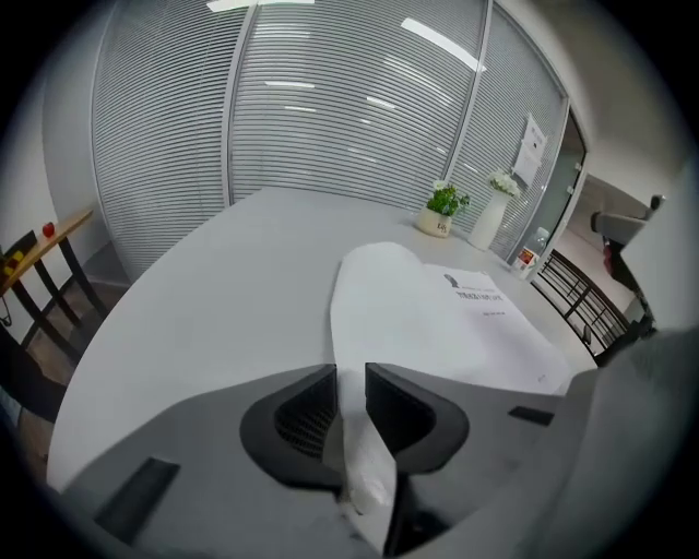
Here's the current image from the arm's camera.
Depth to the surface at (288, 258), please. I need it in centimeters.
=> Relative to the camera, the surface at (288, 258) sits at a depth of 23.5 centimeters.
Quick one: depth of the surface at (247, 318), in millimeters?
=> Along the camera's viewing axis, the surface at (247, 318) is 143 millimeters out.
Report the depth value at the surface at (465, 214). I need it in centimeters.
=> The camera sees the surface at (465, 214) at a depth of 95.0 centimeters.
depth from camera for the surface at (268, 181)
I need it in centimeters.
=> The depth of the surface at (268, 181) is 68.0 centimeters.
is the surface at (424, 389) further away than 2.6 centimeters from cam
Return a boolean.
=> True
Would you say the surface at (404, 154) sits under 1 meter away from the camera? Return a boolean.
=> True
